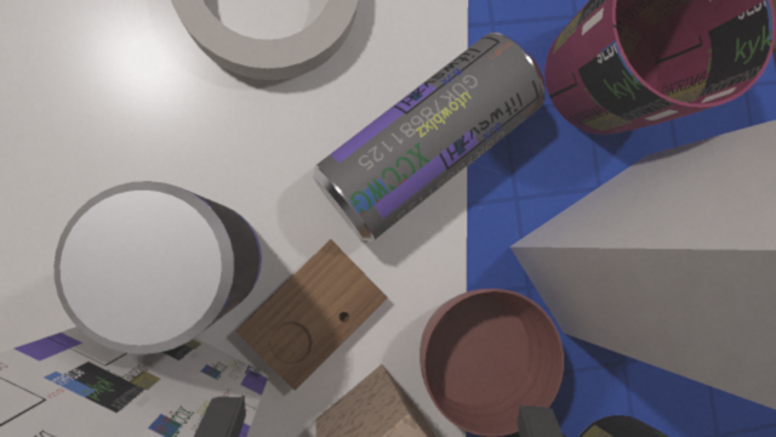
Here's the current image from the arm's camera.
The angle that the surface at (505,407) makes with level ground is 80 deg.
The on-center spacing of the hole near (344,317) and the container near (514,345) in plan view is 8.4 centimeters.
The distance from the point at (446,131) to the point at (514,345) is 14.2 centimeters.
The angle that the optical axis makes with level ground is 83 deg.
